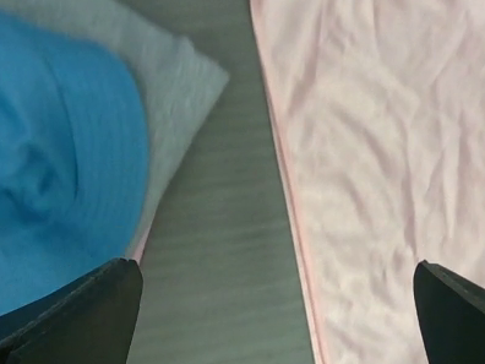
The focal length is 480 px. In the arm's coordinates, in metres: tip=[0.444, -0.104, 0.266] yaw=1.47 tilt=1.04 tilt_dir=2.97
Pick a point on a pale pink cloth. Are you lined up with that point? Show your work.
Pale pink cloth: at (446, 82)
Going straight down, the gripper lands at: (244, 281)
Offset right in the image ≈ 0.175 m
Offset up in the image ≈ 0.174 m
Image right, in the arm's axes = (cos(yaw), sin(yaw)) = (cos(1.47), sin(1.47)) = (0.101, 0.995)
Image up, in the arm's axes = (-sin(yaw), cos(yaw)) = (-0.995, 0.101)
Move = offset right × image right + offset up × image up = 0.175 × (0.101, 0.995) + 0.174 × (-0.995, 0.101) = (-0.155, 0.192) m
Target = tip + move = (0.444, -0.104) + (-0.155, 0.192) = (0.289, 0.088) m
Distance to move = √((-0.155)² + 0.192²) = 0.247 m
Lined up (within 0.02 m)? 0.247 ≥ 0.02, so no
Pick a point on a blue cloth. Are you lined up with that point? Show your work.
Blue cloth: at (21, 129)
Going straight down, the gripper lands at: (244, 281)
Offset right in the image ≈ -0.141 m
Offset up in the image ≈ 0.090 m
Image right, in the arm's axes = (cos(yaw), sin(yaw)) = (cos(1.47), sin(1.47)) = (0.101, 0.995)
Image up, in the arm's axes = (-sin(yaw), cos(yaw)) = (-0.995, 0.101)
Move = offset right × image right + offset up × image up = -0.141 × (0.101, 0.995) + 0.090 × (-0.995, 0.101) = (-0.104, -0.131) m
Target = tip + move = (0.444, -0.104) + (-0.104, -0.131) = (0.340, -0.235) m
Distance to move = √((-0.104)² + (-0.131)²) = 0.167 m
Lined up (within 0.02 m)? 0.167 ≥ 0.02, so no
